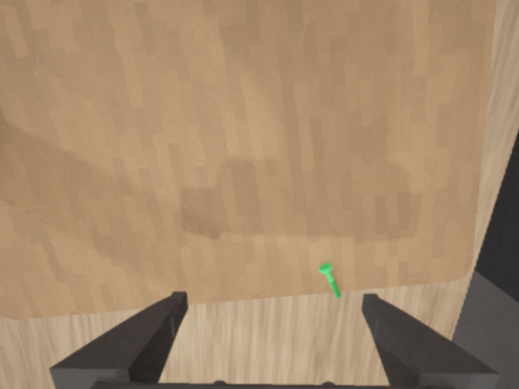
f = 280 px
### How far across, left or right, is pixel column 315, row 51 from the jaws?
right by 0.024 m

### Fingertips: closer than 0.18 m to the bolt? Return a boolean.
true

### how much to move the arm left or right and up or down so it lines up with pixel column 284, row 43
right by 0.005 m, up by 0.138 m

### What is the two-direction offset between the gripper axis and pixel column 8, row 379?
left by 0.248 m, down by 0.134 m

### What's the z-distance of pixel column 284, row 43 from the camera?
0.170 m

